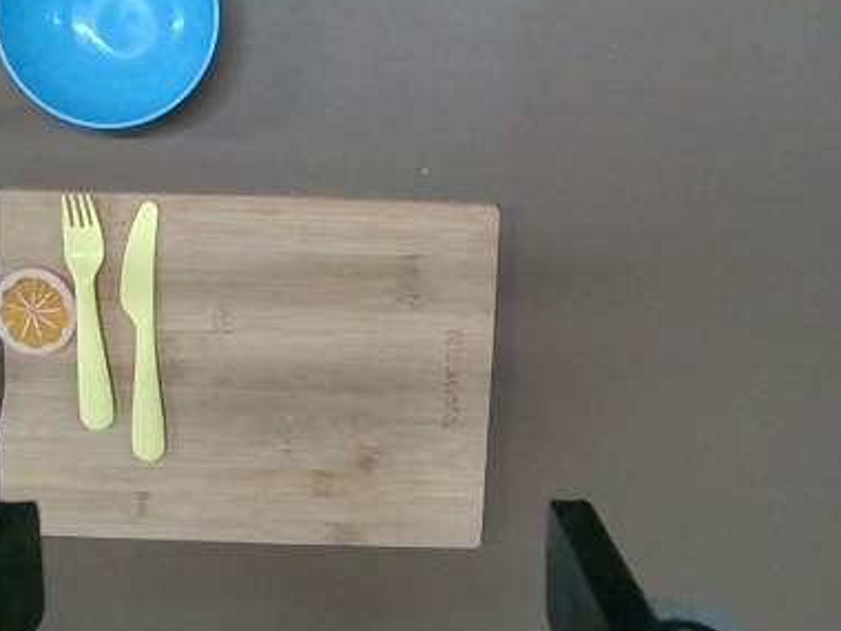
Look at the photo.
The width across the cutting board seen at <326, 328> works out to 0.323 m.
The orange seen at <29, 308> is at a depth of 0.563 m.
